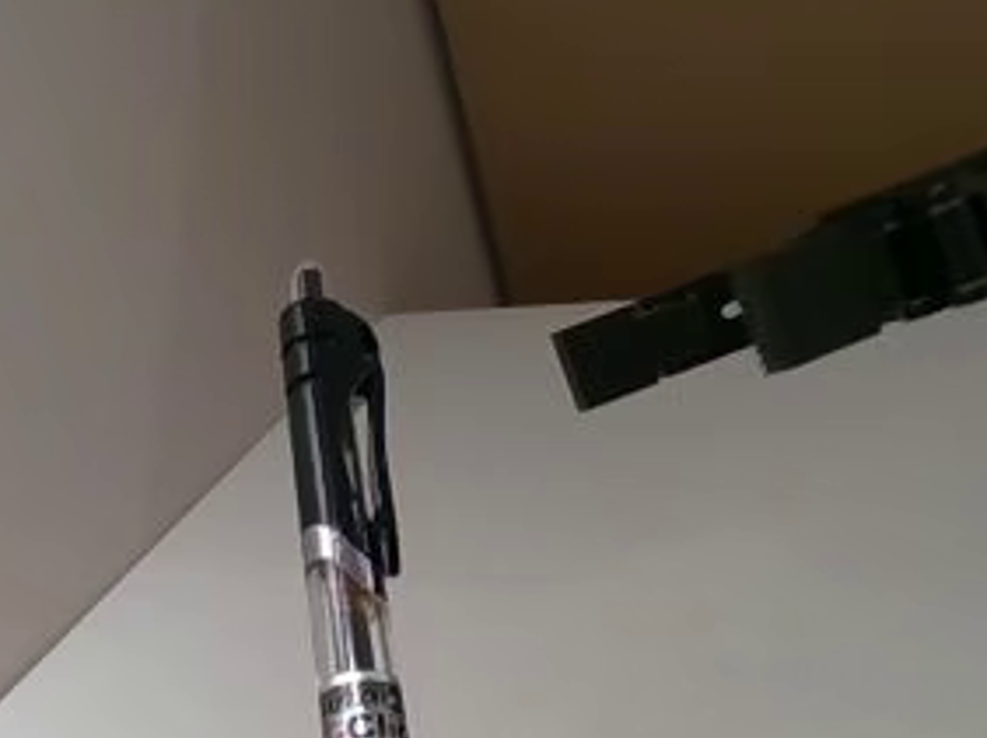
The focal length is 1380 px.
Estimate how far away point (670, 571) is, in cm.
57.5
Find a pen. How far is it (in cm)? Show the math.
Location: (334, 369)
Edges: (301, 538), (392, 531)
Apparent size = sqrt((392 - 301)^2 + (538 - 531)^2) = 91 px
Actual size ≈ 1.4 cm
Depth = focal length * actual size / apparent size = 1380 * 1.4 / 91 = 21.2 cm
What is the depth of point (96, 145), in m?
0.686
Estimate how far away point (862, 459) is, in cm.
62.0
